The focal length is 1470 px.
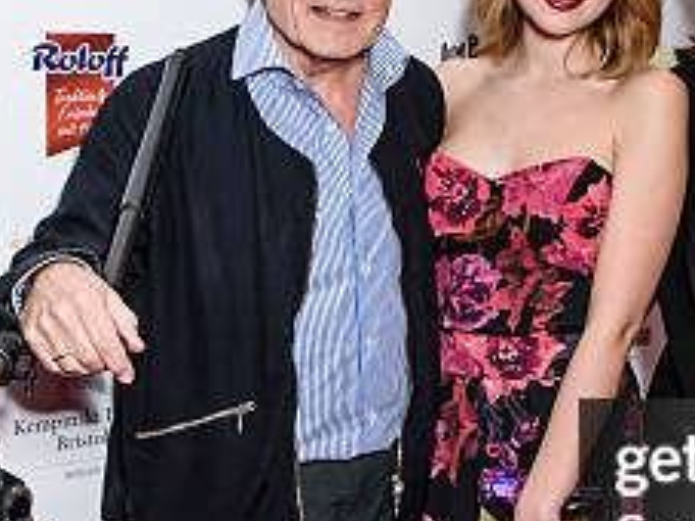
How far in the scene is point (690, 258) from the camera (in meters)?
2.16

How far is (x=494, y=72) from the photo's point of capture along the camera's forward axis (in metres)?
2.30

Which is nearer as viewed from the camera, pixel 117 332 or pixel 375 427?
pixel 117 332

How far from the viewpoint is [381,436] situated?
211 cm

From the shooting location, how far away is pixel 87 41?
2.49 meters

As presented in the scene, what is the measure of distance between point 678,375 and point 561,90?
1.54ft

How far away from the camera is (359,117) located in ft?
6.94

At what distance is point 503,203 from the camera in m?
2.12

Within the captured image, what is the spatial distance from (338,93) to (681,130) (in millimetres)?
501

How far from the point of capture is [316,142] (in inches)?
80.7

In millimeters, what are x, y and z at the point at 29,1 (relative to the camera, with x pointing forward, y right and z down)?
(2415, -517, -421)

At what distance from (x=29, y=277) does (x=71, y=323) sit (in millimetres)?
156

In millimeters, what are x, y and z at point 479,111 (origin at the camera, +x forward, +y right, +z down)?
(2235, 202, -227)

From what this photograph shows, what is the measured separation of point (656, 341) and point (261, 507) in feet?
5.11

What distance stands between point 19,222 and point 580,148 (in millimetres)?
950

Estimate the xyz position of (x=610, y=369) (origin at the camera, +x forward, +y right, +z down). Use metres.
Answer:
(2.06, 0.37, 0.15)

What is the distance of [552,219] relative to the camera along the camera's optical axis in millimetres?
2080

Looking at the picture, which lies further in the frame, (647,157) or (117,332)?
(647,157)

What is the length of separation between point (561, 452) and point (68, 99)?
103 centimetres

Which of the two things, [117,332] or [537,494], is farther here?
[537,494]

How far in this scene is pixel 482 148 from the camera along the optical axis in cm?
218
